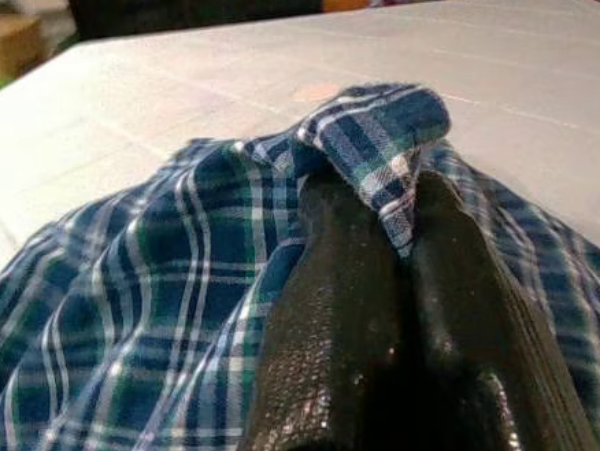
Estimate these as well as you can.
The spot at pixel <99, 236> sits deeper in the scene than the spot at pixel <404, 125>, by 13.0 cm.
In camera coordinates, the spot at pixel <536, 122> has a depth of 37.5 cm.
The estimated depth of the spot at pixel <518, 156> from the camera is 33.6 cm.
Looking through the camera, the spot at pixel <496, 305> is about 6.1 cm away.
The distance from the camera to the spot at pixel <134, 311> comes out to 17.4 cm.
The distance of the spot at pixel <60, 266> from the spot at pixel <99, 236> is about 1.7 cm.
